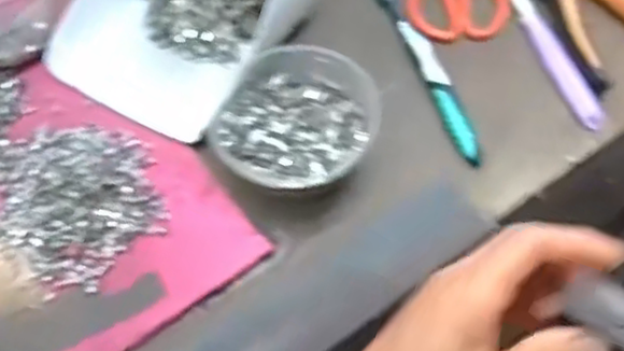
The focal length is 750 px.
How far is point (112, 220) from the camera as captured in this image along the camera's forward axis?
0.478m

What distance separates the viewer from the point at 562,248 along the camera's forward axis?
337mm

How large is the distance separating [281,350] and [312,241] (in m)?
0.072

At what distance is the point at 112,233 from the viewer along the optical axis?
47.5cm

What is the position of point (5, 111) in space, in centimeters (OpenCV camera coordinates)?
(-21.9, -4.6, 53.2)

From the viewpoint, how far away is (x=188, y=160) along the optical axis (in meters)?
0.506

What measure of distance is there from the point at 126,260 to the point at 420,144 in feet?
0.674

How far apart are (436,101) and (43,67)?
288 mm

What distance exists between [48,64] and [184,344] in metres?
0.236

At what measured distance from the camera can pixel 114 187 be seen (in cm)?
48.6

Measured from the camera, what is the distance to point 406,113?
1.702 feet

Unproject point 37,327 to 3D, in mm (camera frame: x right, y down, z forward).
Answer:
(-165, 91, 448)

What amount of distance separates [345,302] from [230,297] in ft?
0.232

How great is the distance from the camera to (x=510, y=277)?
13.02 inches

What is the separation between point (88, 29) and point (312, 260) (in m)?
0.250

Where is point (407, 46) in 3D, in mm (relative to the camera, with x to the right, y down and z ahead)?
(69, -94, 550)

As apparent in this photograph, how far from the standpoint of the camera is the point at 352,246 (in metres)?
0.472

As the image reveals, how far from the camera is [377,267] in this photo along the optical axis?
0.465 meters

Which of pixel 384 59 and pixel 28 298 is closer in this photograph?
pixel 28 298

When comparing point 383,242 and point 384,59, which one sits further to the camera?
point 384,59
